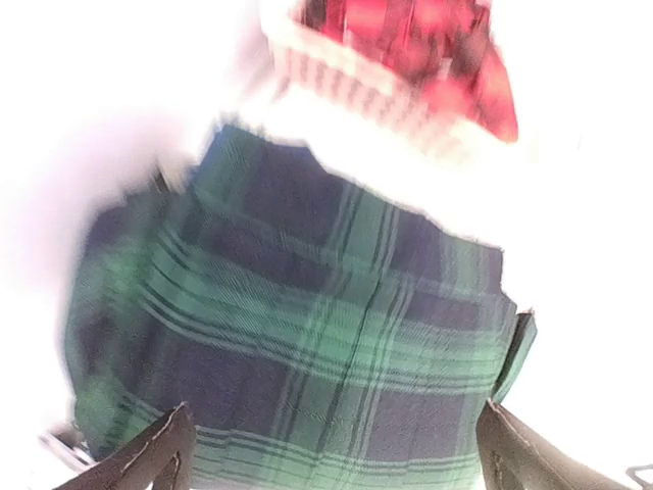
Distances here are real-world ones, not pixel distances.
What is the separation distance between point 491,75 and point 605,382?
0.391 meters

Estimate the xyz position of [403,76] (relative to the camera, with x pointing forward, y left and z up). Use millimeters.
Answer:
(232, -53, 132)

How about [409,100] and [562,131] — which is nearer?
[409,100]

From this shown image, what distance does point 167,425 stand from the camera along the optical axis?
79mm

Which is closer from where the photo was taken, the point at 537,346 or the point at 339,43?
the point at 339,43

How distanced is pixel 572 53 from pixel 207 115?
0.490 m

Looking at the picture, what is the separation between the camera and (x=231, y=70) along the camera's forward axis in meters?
0.265

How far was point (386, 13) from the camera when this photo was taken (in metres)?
0.223

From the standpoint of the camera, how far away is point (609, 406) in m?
0.323

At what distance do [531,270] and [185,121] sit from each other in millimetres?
353

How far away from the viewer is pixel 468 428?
18.9 cm

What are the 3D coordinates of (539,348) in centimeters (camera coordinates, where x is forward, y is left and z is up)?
(30.7, -21.6, -10.1)

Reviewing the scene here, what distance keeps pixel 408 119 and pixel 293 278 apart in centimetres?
16.1

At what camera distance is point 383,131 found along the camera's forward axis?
295 millimetres

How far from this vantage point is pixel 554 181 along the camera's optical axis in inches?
12.79

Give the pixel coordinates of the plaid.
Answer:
(307, 338)

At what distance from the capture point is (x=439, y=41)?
0.804 feet

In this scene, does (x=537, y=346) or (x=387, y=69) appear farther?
(x=537, y=346)
